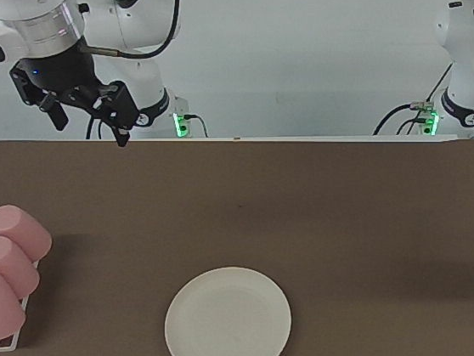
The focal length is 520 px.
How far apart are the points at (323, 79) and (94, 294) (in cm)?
119.1
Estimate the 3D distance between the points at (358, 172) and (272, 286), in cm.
37.0
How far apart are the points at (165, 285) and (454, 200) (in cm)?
64.2
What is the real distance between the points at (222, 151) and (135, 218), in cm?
26.2
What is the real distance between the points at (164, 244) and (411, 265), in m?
0.505
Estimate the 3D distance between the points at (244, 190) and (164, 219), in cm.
18.3
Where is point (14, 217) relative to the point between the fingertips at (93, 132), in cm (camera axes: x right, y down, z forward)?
-21.7, 10.6, 19.2
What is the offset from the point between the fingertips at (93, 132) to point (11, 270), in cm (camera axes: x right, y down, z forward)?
-20.6, 19.7, 16.6
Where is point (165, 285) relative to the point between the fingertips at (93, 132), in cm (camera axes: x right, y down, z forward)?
1.3, 23.3, 30.5
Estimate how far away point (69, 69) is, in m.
0.568
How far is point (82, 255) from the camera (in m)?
1.047
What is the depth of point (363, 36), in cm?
173.3
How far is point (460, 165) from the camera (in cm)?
120.8
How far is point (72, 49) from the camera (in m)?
0.562
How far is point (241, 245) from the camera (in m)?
1.072
